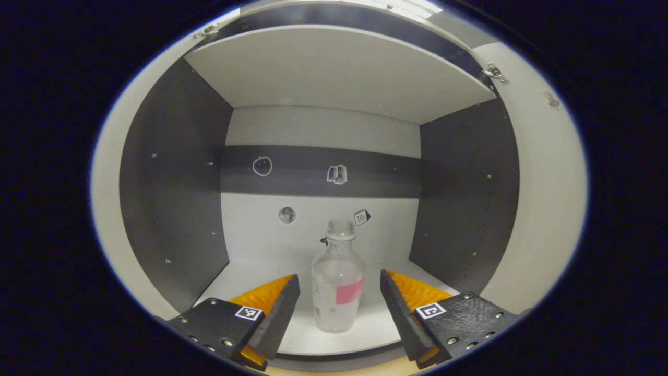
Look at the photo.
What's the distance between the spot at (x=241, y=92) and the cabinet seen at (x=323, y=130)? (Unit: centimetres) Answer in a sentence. I get 22.5 centimeters.
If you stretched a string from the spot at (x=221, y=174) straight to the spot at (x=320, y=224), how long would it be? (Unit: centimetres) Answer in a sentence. The distance is about 27.9 centimeters.
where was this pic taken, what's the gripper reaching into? An open cabinet.
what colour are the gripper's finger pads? The finger pads are orange with black backing.
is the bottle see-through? Yes, it's clear.
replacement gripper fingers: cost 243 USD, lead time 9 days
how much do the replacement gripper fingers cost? 243 USD
